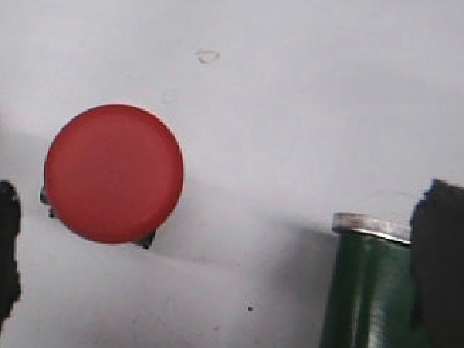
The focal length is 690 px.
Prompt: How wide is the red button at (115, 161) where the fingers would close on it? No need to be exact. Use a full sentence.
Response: Side to side, the width of the red button at (115, 161) is about 38 millimeters.

